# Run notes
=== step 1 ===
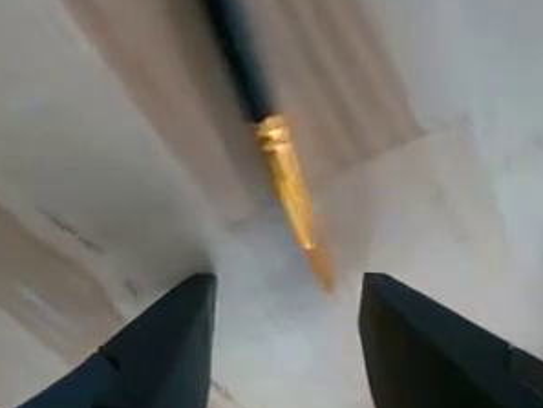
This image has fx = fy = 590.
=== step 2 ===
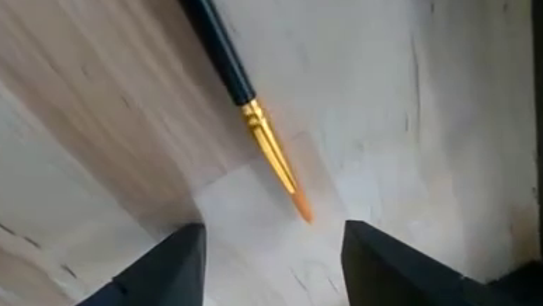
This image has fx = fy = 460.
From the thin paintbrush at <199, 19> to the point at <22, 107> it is 34 millimeters.
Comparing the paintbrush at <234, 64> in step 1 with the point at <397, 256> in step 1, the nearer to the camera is the paintbrush at <234, 64> in step 1.
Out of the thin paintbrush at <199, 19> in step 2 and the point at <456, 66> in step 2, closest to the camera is the thin paintbrush at <199, 19> in step 2.
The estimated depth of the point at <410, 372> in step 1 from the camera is 82 millimeters.
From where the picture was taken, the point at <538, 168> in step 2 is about 125 millimeters away.
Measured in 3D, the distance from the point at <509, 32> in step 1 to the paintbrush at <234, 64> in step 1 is 39 millimeters.
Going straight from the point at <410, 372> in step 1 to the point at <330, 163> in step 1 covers 33 millimeters.
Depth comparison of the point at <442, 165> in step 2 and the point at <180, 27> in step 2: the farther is the point at <442, 165> in step 2.
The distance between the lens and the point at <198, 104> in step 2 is 84 millimeters.
